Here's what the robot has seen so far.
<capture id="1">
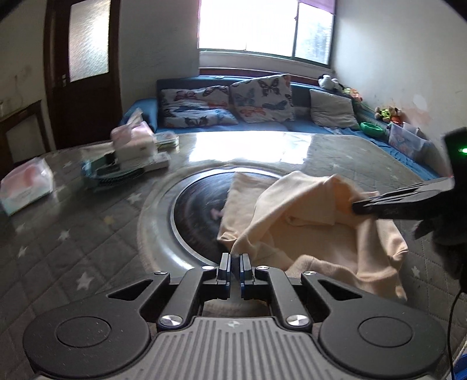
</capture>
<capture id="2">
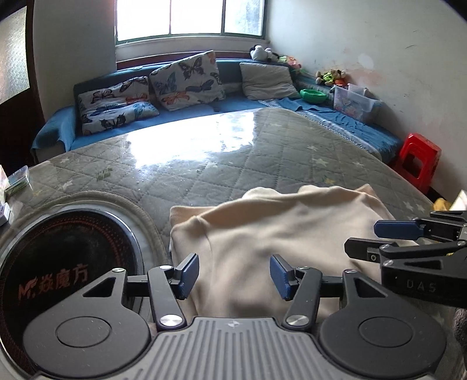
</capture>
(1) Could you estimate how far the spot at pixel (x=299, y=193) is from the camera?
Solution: About 0.25 metres.
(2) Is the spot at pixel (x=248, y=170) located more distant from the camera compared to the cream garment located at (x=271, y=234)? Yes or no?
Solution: Yes.
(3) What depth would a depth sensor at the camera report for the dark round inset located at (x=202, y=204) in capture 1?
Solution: About 0.33 metres.
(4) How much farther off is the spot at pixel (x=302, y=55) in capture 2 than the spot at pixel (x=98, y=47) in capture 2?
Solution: About 0.92 metres.
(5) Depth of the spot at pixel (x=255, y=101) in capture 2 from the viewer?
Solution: About 1.83 metres.
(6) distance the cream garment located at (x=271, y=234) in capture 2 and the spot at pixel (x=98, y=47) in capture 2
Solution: About 2.11 metres.
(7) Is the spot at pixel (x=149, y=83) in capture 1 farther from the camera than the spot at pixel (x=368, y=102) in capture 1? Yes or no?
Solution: No.
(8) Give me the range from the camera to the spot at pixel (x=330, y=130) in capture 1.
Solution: About 1.89 metres.
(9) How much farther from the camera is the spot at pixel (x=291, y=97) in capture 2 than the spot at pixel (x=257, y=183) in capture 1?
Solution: 1.56 metres.
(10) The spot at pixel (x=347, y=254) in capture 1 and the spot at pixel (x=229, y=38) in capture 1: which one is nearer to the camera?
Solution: The spot at pixel (x=347, y=254) in capture 1.
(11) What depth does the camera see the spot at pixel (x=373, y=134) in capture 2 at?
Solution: About 1.39 metres.
